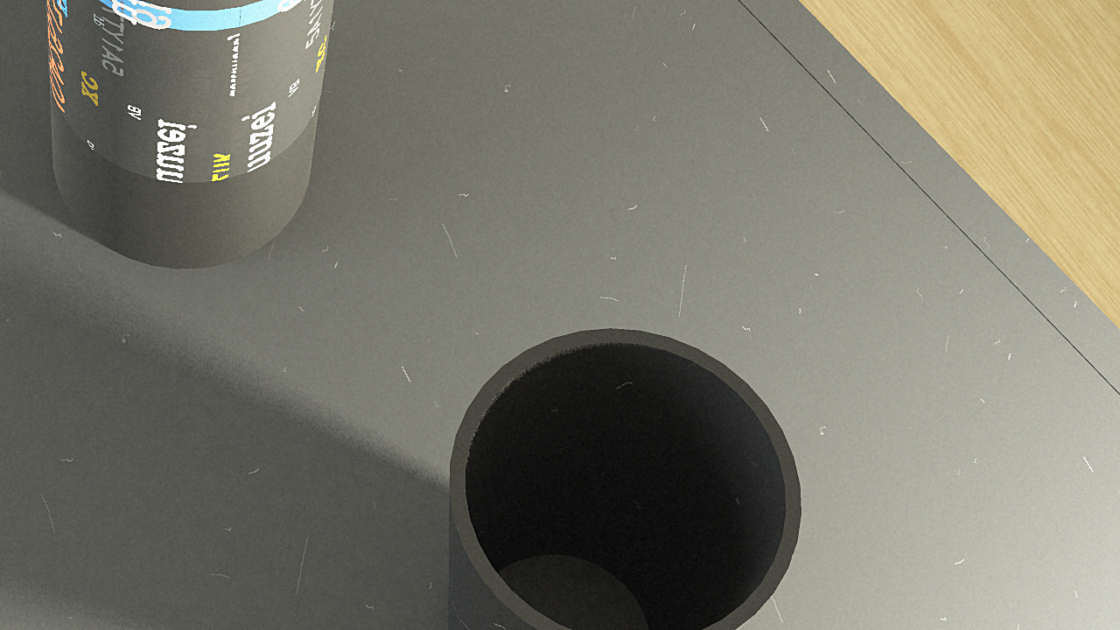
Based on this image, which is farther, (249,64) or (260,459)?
(260,459)

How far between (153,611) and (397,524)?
0.057m

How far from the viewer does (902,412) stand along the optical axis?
1.978ft

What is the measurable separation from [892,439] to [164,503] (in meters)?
0.168

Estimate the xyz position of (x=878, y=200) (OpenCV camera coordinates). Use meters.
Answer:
(0.078, -0.028, 0.629)

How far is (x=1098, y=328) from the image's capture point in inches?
24.45

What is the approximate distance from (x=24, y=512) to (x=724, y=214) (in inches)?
7.08

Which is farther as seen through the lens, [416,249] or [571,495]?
[416,249]

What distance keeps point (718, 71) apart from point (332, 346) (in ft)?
0.407

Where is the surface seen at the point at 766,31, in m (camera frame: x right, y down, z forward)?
(0.052, -0.071, 0.646)

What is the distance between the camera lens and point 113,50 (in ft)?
1.693

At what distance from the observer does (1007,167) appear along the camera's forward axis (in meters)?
1.917

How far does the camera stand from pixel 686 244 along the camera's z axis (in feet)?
2.017

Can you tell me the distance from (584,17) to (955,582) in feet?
0.549

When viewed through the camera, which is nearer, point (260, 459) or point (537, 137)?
point (260, 459)

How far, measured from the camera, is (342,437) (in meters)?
0.578

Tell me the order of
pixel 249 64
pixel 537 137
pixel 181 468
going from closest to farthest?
pixel 249 64, pixel 181 468, pixel 537 137

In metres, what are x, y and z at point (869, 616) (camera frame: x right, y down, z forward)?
(0.069, 0.067, 0.578)

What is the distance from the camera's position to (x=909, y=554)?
58.7 cm

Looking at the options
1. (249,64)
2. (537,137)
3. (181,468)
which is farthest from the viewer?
(537,137)

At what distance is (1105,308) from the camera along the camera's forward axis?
1874 millimetres

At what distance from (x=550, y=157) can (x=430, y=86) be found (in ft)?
0.112

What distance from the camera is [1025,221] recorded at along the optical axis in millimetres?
1898
